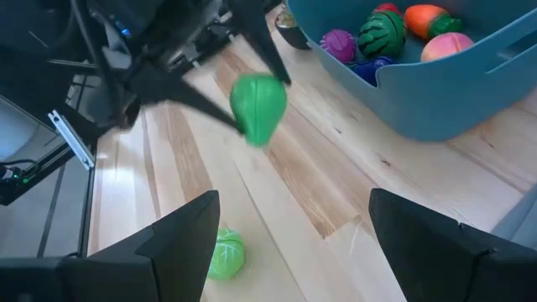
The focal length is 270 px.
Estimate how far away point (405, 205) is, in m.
0.088
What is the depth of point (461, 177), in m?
0.248
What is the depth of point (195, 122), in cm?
50.7
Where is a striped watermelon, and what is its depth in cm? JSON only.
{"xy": [383, 33], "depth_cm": 34.0}
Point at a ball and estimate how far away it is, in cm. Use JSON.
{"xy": [448, 43], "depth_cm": 28.3}
